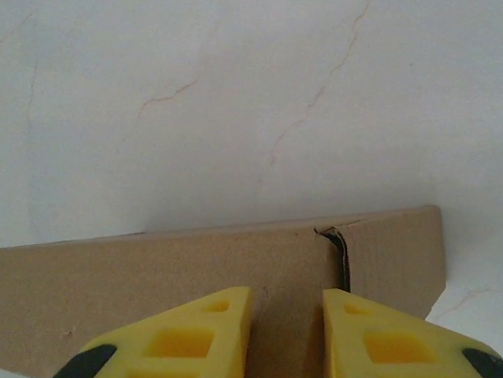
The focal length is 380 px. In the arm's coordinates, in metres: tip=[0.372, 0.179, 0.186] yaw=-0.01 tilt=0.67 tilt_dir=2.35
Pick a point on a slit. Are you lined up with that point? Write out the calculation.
Slit: pixel (341, 259)
Spot straight below the gripper: (288, 306)
Offset right in the picture: about 0.011 m
Offset up in the picture: about 0.012 m
Picture right, in the arm's axes = (cos(yaw), sin(yaw)) = (cos(-0.01), sin(-0.01)) = (1.000, -0.010)
Picture up, in the arm's axes = (-sin(yaw), cos(yaw)) = (0.010, 1.000)
Move = offset right * picture right + offset up * picture up = 0.011 * (1.000, -0.010) + 0.012 * (0.010, 1.000) = (0.011, 0.012) m
New position = tip + move = (0.372, 0.179) + (0.011, 0.012) = (0.383, 0.191) m
Distance to move = sqrt(0.011^2 + 0.012^2) = 0.016 m
Lined up (within 0.02 m)? 0.016 < 0.02, so yes
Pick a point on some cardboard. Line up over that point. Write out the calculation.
Cardboard: pixel (150, 273)
Spot straight below the gripper: (288, 306)
Offset right in the picture: about -0.053 m
Offset up in the picture: about 0.000 m
Picture right, in the arm's axes = (cos(yaw), sin(yaw)) = (cos(-0.01), sin(-0.01)) = (1.000, -0.010)
Picture up, in the arm's axes = (-sin(yaw), cos(yaw)) = (0.010, 1.000)
Move = offset right * picture right + offset up * picture up = -0.053 * (1.000, -0.010) + 0.000 * (0.010, 1.000) = (-0.053, 0.001) m
New position = tip + move = (0.372, 0.179) + (-0.053, 0.001) = (0.319, 0.180) m
Distance to move = sqrt((-0.053)^2 + 0.001^2) = 0.053 m
Already lined up (within 0.02 m)? 0.053 >= 0.02, so no
